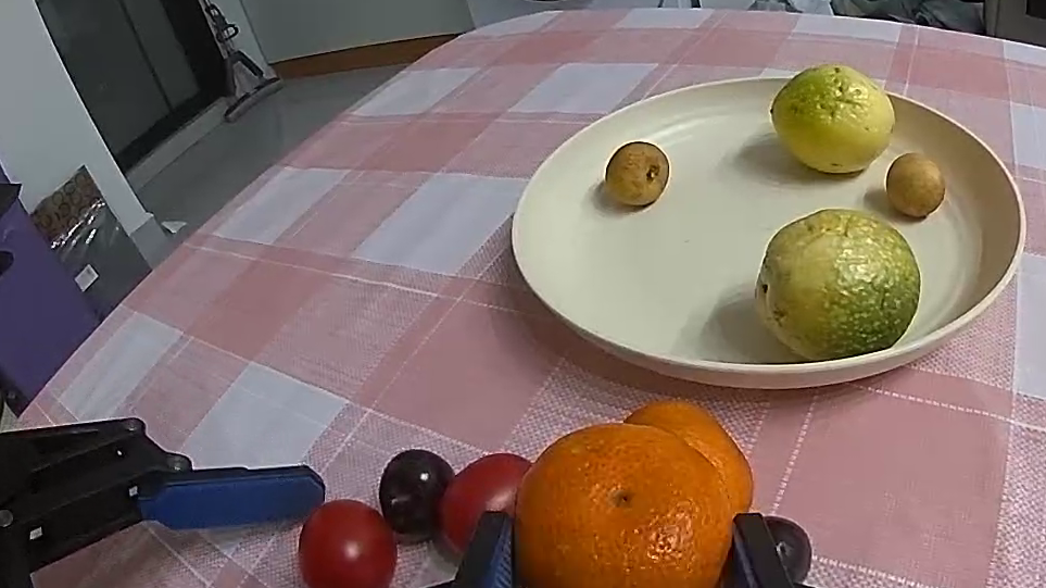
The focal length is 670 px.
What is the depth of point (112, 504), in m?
0.151
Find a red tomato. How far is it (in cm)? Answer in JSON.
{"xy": [344, 540], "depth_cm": 16.5}
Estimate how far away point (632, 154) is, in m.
0.267
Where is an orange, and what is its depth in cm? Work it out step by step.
Location: (621, 511)
Edges: (515, 532), (730, 532)
Apparent size = 730 - 515 = 215 px
Actual size ≈ 3.7 cm
Distance from the camera = focal length × actual size / apparent size = 670 × 3.7 / 215 = 11.5 cm
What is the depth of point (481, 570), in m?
0.100
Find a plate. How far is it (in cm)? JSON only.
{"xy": [657, 285], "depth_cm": 24.6}
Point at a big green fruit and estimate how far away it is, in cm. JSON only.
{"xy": [839, 280], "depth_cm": 17.2}
